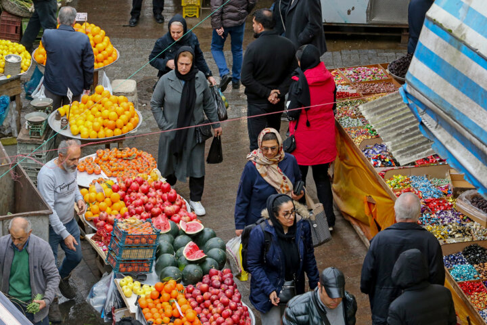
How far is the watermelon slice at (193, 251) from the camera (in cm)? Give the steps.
Edge pixels: (187, 243), (203, 258)
True size: about 21.0 cm
Size in pixels = sqrt((203 - 187)^2 + (258 - 243)^2) = 22 px
Focal length: about 1250 px
Depth = focal length * true size / size in pixels = 1250 * 21.0 / 22 = 1193.2 cm
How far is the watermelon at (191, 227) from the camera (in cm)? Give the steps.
Edge pixels: (179, 227), (204, 226)
True size: about 25.6 cm
Size in pixels = sqrt((204 - 179)^2 + (227 - 226)^2) = 25 px
Depth = focal length * true size / size in pixels = 1250 * 25.6 / 25 = 1280.0 cm
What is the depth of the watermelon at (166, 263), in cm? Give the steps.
Edge pixels: (154, 269), (175, 258)
True size: about 21.7 cm
Size in pixels = sqrt((175 - 154)^2 + (269 - 258)^2) = 24 px
Depth = focal length * true size / size in pixels = 1250 * 21.7 / 24 = 1130.2 cm
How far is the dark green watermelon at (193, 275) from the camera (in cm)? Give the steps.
Edge pixels: (192, 263), (192, 284)
True size: about 19.2 cm
Size in pixels = 284 - 263 = 21 px
Depth = focal length * true size / size in pixels = 1250 * 19.2 / 21 = 1142.9 cm
